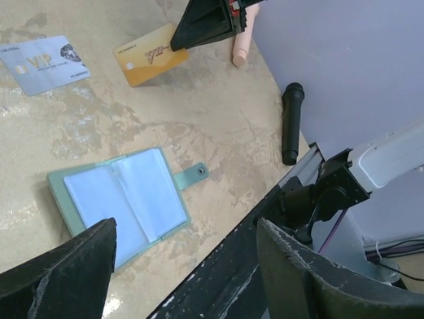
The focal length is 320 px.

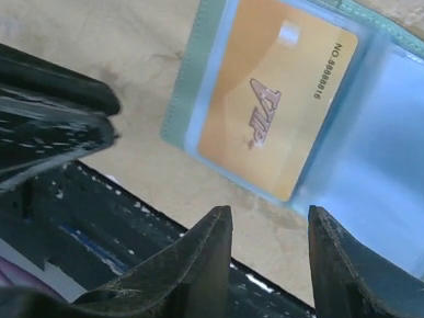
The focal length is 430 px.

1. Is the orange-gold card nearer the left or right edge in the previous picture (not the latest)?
left
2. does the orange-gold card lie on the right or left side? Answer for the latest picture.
right
